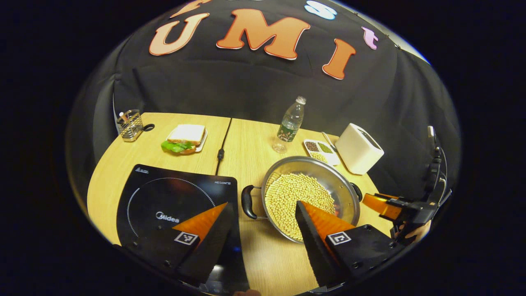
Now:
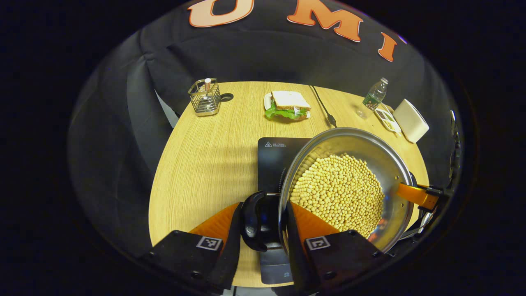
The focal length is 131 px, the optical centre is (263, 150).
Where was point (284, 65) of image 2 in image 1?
[209, 99]
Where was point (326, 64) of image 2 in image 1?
[247, 95]
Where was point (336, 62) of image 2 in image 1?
[258, 91]
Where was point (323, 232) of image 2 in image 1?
on the gripper
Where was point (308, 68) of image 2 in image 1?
[230, 100]
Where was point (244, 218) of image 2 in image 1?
on the gripper
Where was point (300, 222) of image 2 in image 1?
on the gripper
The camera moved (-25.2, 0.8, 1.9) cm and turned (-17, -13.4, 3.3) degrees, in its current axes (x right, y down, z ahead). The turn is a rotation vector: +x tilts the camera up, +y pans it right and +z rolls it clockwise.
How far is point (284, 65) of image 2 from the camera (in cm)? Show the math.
Match in image 1: (209, 99)
Lens distortion: too large to triangulate
Depth by eye ≈ 46.8 cm
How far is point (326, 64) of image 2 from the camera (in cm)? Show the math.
Match in image 1: (247, 95)
Lens distortion: too large to triangulate
Depth by eye ≈ 41.0 cm
